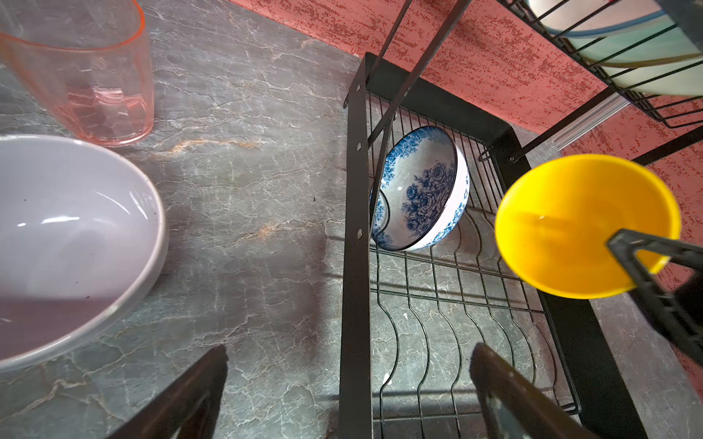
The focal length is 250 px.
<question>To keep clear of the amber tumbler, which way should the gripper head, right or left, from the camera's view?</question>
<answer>Right</answer>
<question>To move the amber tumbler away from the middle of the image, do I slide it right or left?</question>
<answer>Left</answer>
